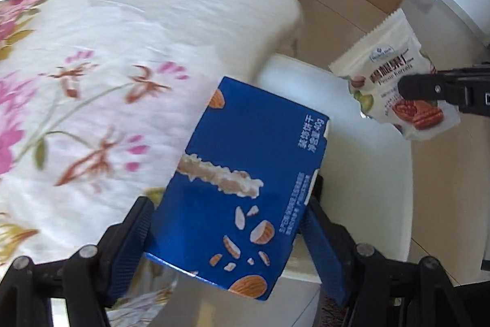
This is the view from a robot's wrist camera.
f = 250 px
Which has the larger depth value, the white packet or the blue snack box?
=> the white packet
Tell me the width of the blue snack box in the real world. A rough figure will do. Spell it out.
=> six centimetres
